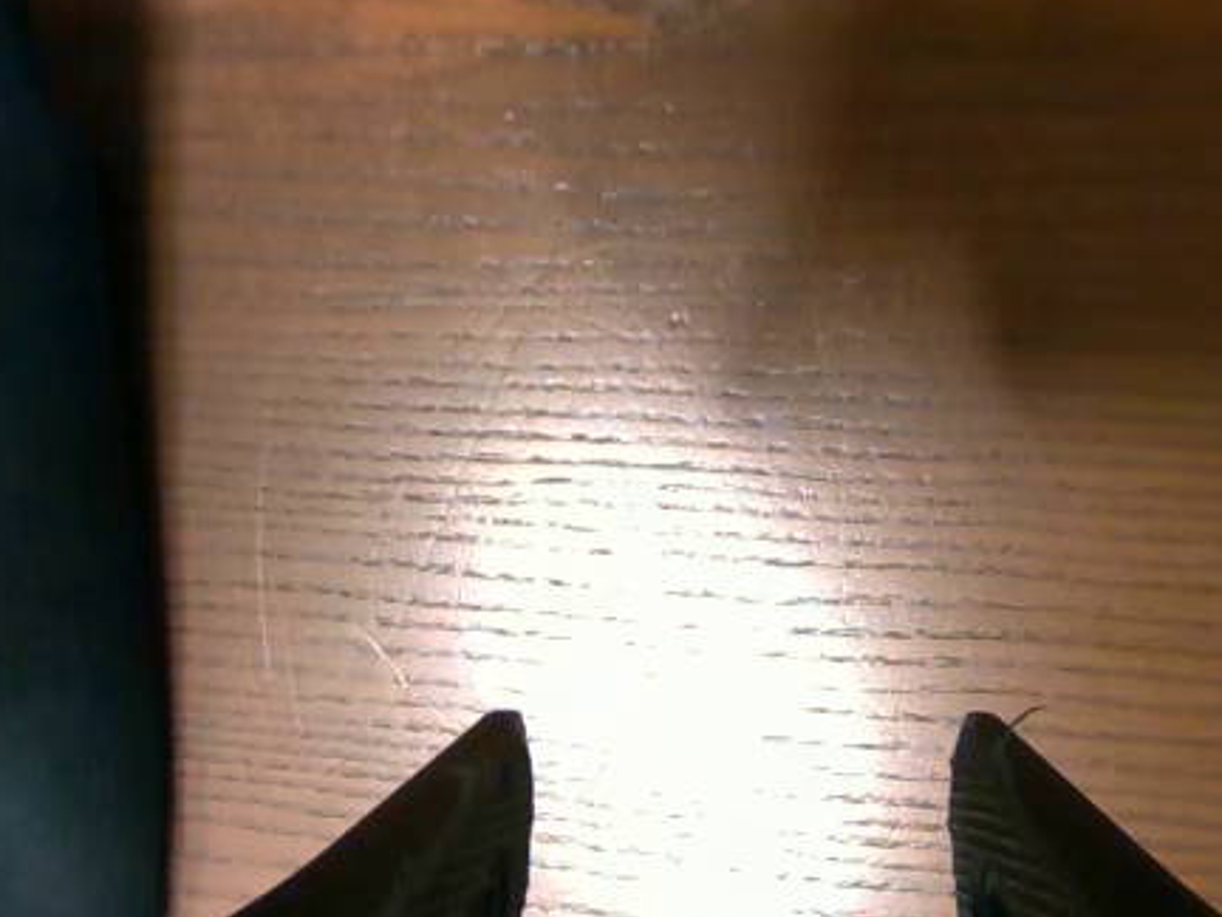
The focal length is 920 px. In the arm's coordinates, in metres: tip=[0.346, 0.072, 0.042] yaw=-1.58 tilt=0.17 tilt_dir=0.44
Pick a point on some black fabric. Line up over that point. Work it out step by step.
Black fabric: pixel (7, 677)
Going straight down, the gripper lands at: (771, 576)
Offset right in the picture ≈ -0.131 m
Offset up in the picture ≈ -0.021 m
Picture right, in the arm's axes = (cos(yaw), sin(yaw)) = (cos(-1.58), sin(-1.58)) = (-0.009, -1.000)
Picture up, in the arm's axes = (-sin(yaw), cos(yaw)) = (1.000, -0.009)
Move = offset right × picture right + offset up × picture up = -0.131 × (-0.009, -1.000) + (-0.021) × (1.000, -0.009) = (-0.020, 0.131) m
Target = tip + move = (0.346, 0.072) + (-0.020, 0.131) = (0.326, 0.203) m
Distance to move = √((-0.020)² + 0.131²) = 0.133 m
Lined up to begin with (within 0.02 m)? 0.133 ≥ 0.02, so no
